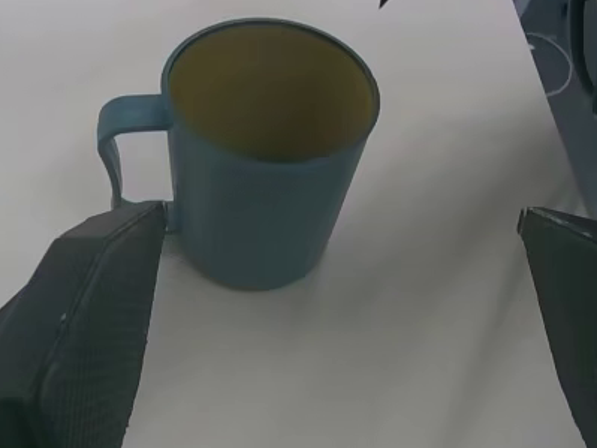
Determine whether the spot at pixel [521, 63] or the spot at pixel [196, 303] is closer to the camera. -> the spot at pixel [196, 303]
Let me know the depth of the spot at pixel [57, 274]. -> 7.0 centimetres
Am I right that the spot at pixel [427, 247] is closer to the camera than the spot at pixel [72, 306], or not? -> no
How far off is the spot at pixel [485, 246] from whoever took this picture? -> 29.7 centimetres
Find the distance between the spot at pixel [201, 306] and the camera. -> 26.3 centimetres
How far would I have to move to get from the spot at pixel [427, 247] to the spot at pixel [196, 303] in a straight line? -> 11.4 centimetres
Measure the spot at pixel [72, 306] to the spot at pixel [201, 306], straight line. -> 20.0 centimetres
